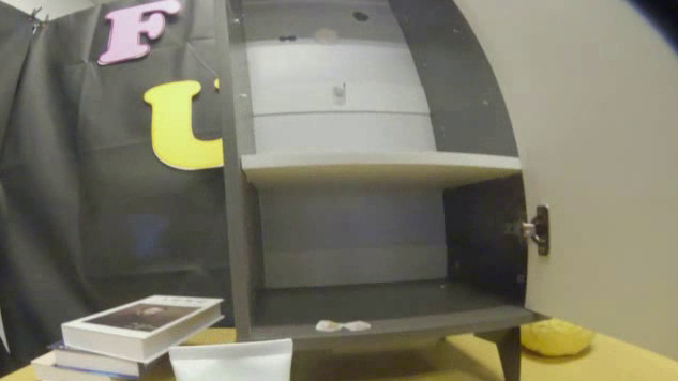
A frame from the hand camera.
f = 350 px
Depth reading at pixel column 330, row 305? Tell me briefly.
About 454mm.
Depth reading at the pale shelf near column 377, row 166? Tell me briefly.
About 377mm.
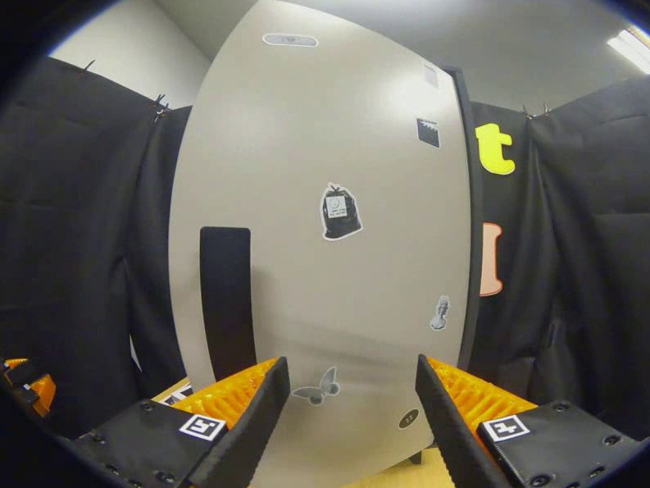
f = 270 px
Depth reading at pixel column 205, row 170? Tell me briefly.
About 164mm.
Depth reading at pixel column 381, row 272? Tell me briefly.
About 243mm.
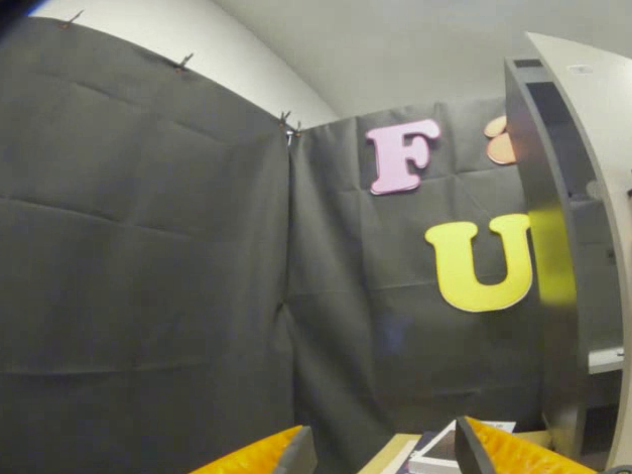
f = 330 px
Depth reading at pixel column 398, row 195? Tell me briefly.
About 1125mm.
Depth reading at pixel column 441, row 382? Tell me briefly.
About 859mm.
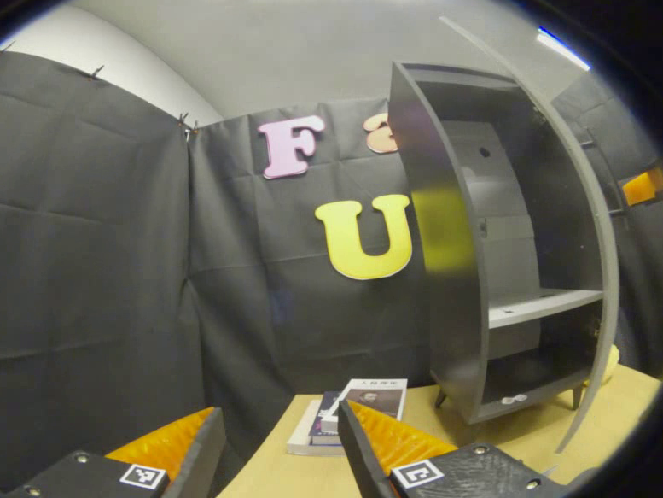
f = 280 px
Depth reading at pixel column 148, row 347? Tell me briefly.
About 627mm.
Depth reading at the cabinet near column 502, row 264? Tell me briefly.
About 711mm.
